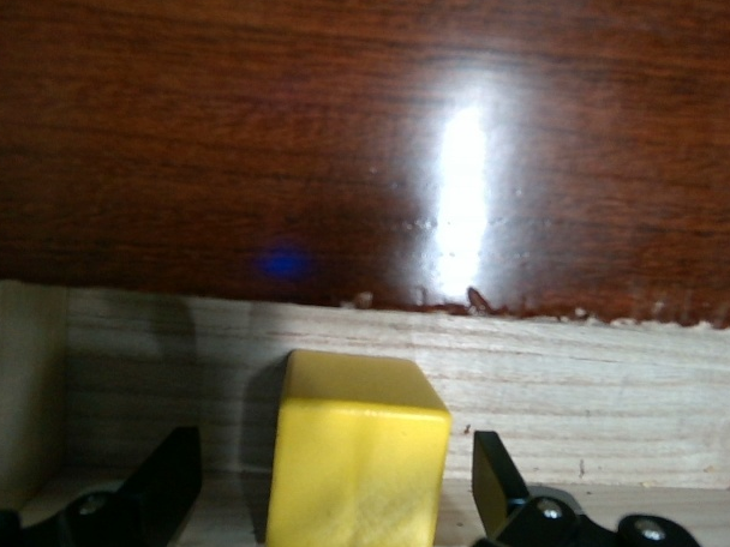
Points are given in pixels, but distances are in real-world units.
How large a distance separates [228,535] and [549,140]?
146 millimetres

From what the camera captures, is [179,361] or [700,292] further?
[179,361]

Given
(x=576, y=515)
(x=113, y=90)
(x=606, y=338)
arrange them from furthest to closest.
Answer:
1. (x=606, y=338)
2. (x=576, y=515)
3. (x=113, y=90)

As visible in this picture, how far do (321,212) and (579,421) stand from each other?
6.30 inches

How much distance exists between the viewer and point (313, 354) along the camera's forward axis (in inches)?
6.68

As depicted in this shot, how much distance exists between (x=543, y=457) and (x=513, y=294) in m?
0.132

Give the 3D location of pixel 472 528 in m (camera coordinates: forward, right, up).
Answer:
(0.161, 0.038, -0.089)

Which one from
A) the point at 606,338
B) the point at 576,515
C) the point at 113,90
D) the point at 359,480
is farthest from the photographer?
the point at 606,338

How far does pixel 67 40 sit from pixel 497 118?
0.246ft

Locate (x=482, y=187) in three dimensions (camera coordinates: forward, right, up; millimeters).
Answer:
(86, 22, 16)

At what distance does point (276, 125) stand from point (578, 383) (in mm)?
163

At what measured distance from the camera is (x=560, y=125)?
0.284ft

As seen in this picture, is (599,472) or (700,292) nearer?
(700,292)

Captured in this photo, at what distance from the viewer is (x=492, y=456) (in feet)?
0.419

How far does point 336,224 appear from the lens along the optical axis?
3.32 inches

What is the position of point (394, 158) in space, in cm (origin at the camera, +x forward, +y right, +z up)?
(8.4, 0.5, 2.1)

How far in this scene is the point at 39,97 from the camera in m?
0.078

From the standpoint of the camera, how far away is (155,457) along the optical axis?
128 millimetres

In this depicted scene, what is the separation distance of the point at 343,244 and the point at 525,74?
0.046m

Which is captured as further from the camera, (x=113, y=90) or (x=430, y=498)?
(x=430, y=498)

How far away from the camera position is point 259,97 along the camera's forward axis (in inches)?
3.18

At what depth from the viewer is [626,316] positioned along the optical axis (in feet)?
0.300

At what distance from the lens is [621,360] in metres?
0.188
